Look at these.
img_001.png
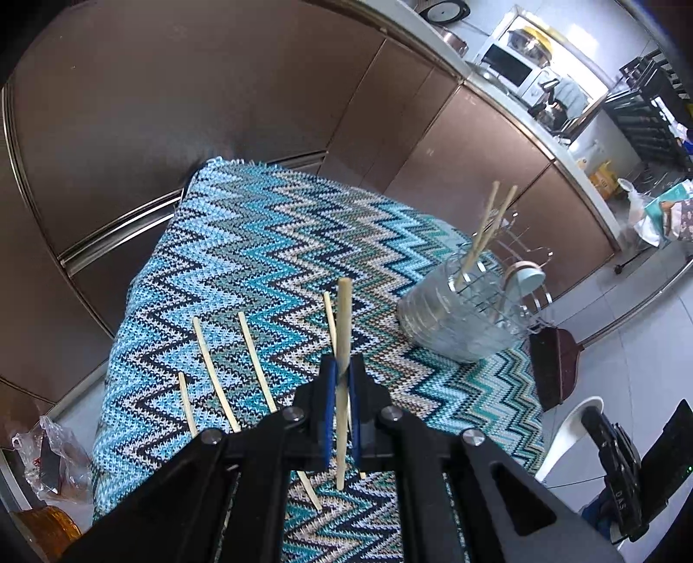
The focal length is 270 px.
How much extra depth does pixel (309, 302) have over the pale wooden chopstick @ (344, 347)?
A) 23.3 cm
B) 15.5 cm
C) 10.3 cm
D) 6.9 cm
B
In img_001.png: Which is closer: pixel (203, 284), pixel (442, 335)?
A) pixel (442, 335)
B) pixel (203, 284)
B
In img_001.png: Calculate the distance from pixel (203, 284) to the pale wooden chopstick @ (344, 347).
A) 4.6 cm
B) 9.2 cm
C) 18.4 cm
C
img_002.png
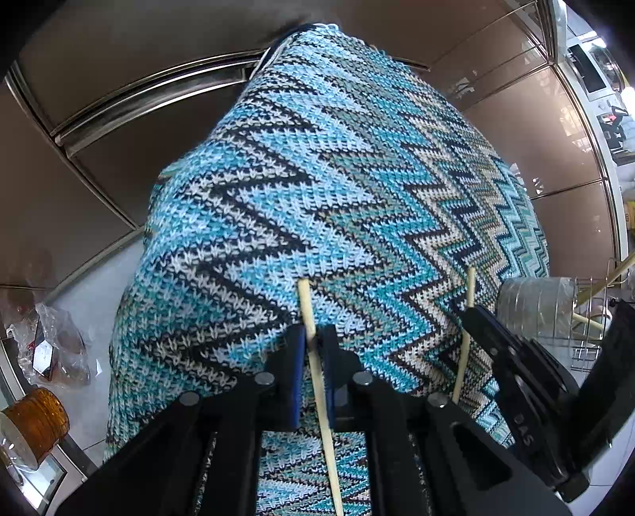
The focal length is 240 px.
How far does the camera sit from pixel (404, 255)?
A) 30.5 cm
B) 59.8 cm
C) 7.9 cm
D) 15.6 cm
D
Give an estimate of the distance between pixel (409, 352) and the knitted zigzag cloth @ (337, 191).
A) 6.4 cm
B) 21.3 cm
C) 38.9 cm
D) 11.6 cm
D
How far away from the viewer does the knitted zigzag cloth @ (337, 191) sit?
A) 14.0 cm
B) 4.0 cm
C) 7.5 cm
A
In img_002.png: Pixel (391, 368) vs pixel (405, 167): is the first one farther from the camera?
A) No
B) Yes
A
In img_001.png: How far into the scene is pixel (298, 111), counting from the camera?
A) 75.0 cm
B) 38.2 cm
B
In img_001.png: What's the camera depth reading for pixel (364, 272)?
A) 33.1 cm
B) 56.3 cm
A
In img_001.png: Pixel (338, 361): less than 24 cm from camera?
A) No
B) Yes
B
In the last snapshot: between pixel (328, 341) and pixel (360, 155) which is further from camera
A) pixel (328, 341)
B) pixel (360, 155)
B
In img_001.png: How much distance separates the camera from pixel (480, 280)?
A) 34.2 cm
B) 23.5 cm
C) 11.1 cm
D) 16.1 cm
B
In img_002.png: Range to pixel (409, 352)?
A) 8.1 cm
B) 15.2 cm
B
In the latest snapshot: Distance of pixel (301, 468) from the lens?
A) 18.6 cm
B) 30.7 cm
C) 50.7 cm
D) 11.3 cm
D
